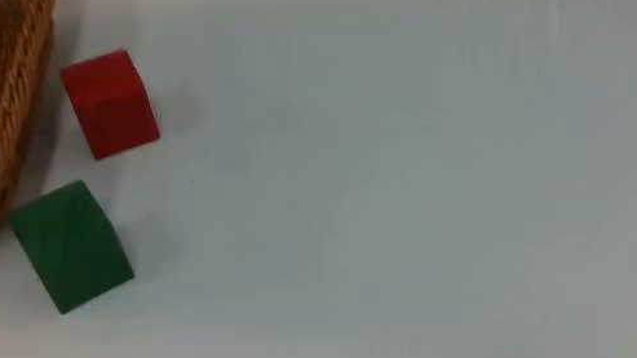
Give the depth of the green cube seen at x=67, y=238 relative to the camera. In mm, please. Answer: 456mm from the camera.
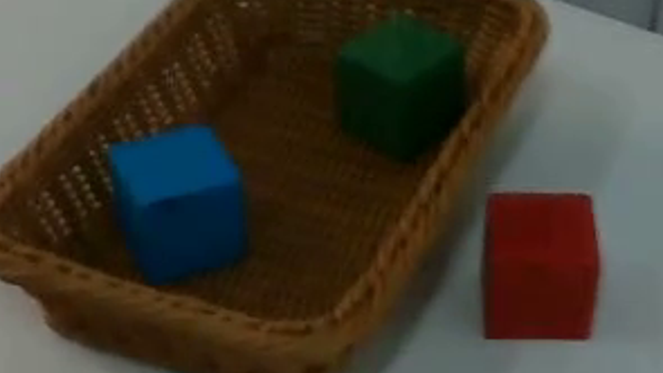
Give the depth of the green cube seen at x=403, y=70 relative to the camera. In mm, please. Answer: 685mm from the camera.
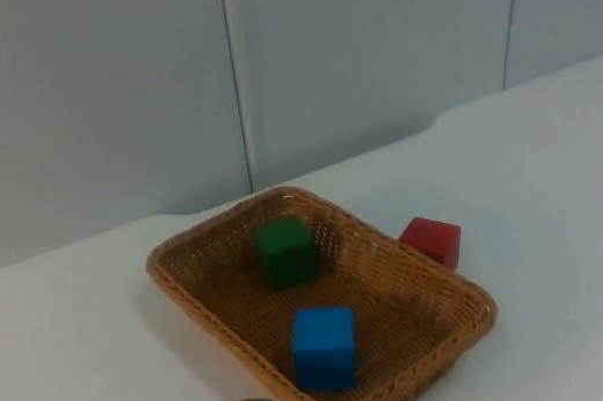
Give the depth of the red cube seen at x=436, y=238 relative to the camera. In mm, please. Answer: 687mm from the camera.
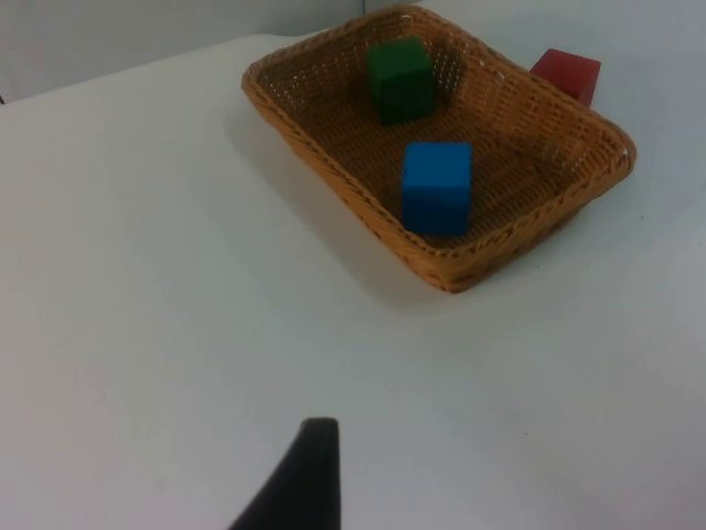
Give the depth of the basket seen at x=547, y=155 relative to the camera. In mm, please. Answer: 549mm from the camera.
